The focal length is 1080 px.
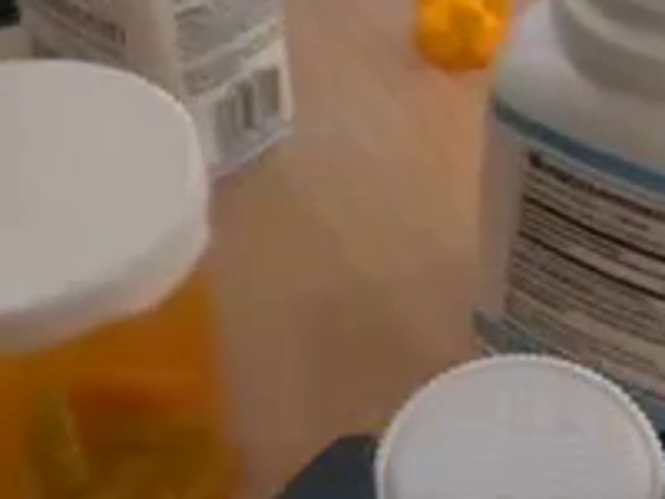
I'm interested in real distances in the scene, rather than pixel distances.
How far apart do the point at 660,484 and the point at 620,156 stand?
2.38 inches

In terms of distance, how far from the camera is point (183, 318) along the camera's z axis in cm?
13.1

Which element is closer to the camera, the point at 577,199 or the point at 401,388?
the point at 577,199

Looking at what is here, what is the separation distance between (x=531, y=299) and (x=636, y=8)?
57 millimetres

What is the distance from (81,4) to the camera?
0.651ft

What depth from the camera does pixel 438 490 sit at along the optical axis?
0.088 m

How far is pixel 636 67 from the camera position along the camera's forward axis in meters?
0.131

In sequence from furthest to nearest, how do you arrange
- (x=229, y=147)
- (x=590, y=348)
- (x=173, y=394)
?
(x=229, y=147)
(x=590, y=348)
(x=173, y=394)

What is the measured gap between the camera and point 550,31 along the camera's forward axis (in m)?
0.143

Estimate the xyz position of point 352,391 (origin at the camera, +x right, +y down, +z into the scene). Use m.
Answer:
(0.004, 0.024, 0.177)

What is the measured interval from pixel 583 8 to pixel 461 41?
10.9 centimetres

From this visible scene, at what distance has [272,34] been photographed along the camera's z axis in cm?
21.2

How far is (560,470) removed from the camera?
0.288 ft

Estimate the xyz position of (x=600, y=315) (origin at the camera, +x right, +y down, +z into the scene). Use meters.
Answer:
(0.041, 0.010, 0.161)

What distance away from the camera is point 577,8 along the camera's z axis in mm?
134

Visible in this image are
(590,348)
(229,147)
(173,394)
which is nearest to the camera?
(173,394)

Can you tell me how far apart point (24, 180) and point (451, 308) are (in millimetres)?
87

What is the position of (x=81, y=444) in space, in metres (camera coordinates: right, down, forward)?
(-0.031, 0.025, 0.136)

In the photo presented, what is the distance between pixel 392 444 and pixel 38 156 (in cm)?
6.1

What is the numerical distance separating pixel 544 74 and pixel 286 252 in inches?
2.87

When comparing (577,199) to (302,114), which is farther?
(302,114)

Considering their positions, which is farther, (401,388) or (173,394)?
(401,388)

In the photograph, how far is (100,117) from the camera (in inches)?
5.25
